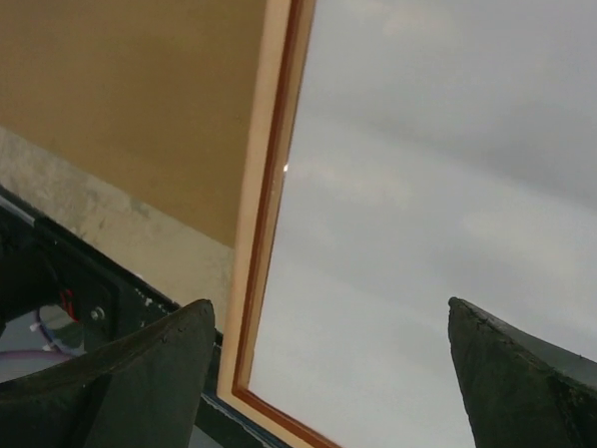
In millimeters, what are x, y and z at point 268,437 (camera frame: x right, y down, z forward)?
(-25, 184, 372)

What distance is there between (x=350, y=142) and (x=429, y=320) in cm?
11.4

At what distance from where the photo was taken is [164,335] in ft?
0.355

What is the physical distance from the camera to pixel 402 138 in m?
0.230

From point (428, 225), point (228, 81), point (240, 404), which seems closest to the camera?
point (428, 225)

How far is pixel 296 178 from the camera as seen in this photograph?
275 millimetres

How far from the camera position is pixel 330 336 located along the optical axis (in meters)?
0.299

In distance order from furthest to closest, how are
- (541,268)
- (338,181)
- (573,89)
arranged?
(338,181) → (541,268) → (573,89)

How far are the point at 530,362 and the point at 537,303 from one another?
15.4 centimetres

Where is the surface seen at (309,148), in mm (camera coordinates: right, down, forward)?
(7, -45, 264)

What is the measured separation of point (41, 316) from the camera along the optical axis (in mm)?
520

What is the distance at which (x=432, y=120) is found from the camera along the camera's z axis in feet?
0.718

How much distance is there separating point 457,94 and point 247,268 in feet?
0.580

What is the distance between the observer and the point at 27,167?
1.451 feet

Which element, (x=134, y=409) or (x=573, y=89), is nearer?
(x=134, y=409)

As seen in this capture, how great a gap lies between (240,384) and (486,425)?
279 millimetres

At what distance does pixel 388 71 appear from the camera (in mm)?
224

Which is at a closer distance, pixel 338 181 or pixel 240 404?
pixel 338 181

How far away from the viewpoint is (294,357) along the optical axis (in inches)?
12.73

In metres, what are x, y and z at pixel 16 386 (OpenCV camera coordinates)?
(-0.048, 0.028, 0.076)

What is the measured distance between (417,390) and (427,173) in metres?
0.141

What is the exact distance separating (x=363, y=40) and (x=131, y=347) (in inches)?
7.49

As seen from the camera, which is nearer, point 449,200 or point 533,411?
point 533,411
